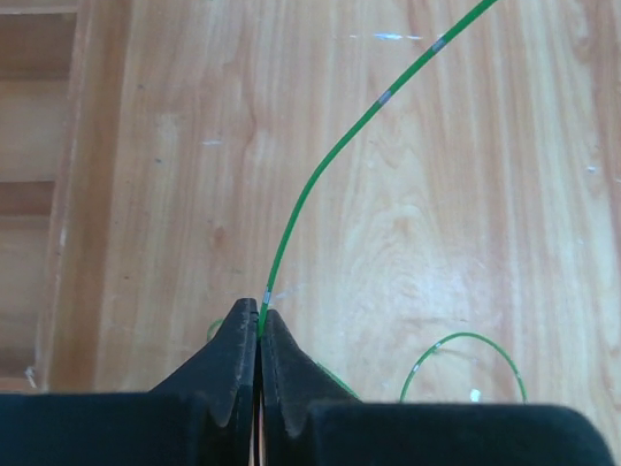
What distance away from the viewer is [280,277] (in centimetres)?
24.1

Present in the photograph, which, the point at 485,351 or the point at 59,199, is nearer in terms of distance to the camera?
the point at 59,199

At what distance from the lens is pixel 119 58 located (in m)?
0.261

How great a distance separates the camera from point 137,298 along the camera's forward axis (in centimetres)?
23.4

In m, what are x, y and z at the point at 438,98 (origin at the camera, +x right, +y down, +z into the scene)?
(0.066, -0.071, 0.272)

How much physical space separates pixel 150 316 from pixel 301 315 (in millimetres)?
73

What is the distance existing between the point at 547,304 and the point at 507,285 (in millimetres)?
20

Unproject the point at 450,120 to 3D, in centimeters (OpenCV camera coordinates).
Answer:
(7.2, -5.8, 26.9)

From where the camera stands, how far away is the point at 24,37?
0.236 m

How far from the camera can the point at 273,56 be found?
27.6cm

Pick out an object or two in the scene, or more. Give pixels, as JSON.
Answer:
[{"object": "thin green cable", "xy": [329, 159]}]

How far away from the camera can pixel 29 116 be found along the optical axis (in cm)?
25.6

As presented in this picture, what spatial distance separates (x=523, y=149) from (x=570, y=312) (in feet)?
0.276

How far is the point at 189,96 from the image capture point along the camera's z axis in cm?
26.7

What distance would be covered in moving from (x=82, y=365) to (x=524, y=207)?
8.81 inches

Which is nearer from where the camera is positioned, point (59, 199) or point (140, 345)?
point (59, 199)

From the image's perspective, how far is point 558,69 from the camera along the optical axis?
11.01 inches
